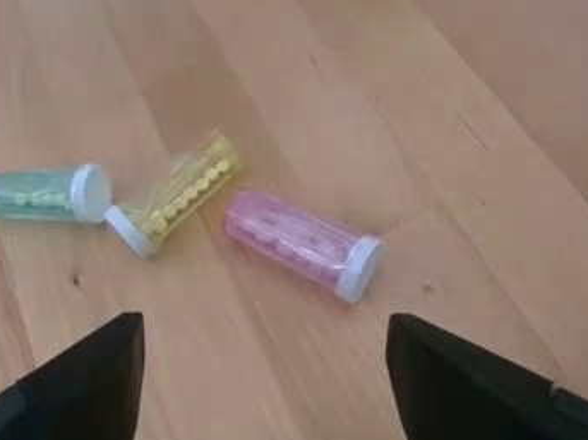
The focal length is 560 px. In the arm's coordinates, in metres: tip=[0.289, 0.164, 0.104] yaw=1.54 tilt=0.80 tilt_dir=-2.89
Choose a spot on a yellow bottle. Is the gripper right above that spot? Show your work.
Yellow bottle: at (146, 216)
Going straight down, the gripper lands at: (337, 403)
Gap right in the picture ≈ -0.073 m
Gap up in the picture ≈ 0.078 m
Picture right, in the arm's axes = (cos(yaw), sin(yaw)) = (cos(1.54), sin(1.54)) = (0.031, 1.000)
Picture up, in the arm's axes = (-sin(yaw), cos(yaw)) = (-1.000, 0.031)
Move = gap right × picture right + gap up × picture up = -0.073 × (0.031, 1.000) + 0.078 × (-1.000, 0.031) = (-0.080, -0.071) m
Goal = tip + move = (0.289, 0.164) + (-0.080, -0.071) = (0.209, 0.093) m
Distance to move = √((-0.080)² + (-0.071)²) = 0.107 m
Lined up (within 0.02 m)? 0.107 ≥ 0.02, so no
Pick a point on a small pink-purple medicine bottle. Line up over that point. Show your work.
Small pink-purple medicine bottle: at (318, 247)
Going straight down, the gripper lands at: (337, 403)
Gap right in the picture ≈ -0.002 m
Gap up in the picture ≈ 0.057 m
Picture right, in the arm's axes = (cos(yaw), sin(yaw)) = (cos(1.54), sin(1.54)) = (0.031, 1.000)
Picture up, in the arm's axes = (-sin(yaw), cos(yaw)) = (-1.000, 0.031)
Move = gap right × picture right + gap up × picture up = -0.002 × (0.031, 1.000) + 0.057 × (-1.000, 0.031) = (-0.057, 0.000) m
Goal = tip + move = (0.289, 0.164) + (-0.057, 0.000) = (0.232, 0.164) m
Distance to move = √((-0.057)² + 0.000²) = 0.057 m
Lined up already (within 0.02 m)? 0.057 ≥ 0.02, so no
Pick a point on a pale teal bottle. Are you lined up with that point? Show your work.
Pale teal bottle: at (62, 196)
Going straight down, the gripper lands at: (337, 403)
Gap right in the picture ≈ -0.112 m
Gap up in the picture ≈ 0.090 m
Picture right, in the arm's axes = (cos(yaw), sin(yaw)) = (cos(1.54), sin(1.54)) = (0.031, 1.000)
Picture up, in the arm's axes = (-sin(yaw), cos(yaw)) = (-1.000, 0.031)
Move = gap right × picture right + gap up × picture up = -0.112 × (0.031, 1.000) + 0.090 × (-1.000, 0.031) = (-0.093, -0.109) m
Goal = tip + move = (0.289, 0.164) + (-0.093, -0.109) = (0.196, 0.055) m
Distance to move = √((-0.093)² + (-0.109)²) = 0.143 m
Lined up (within 0.02 m)? 0.143 ≥ 0.02, so no
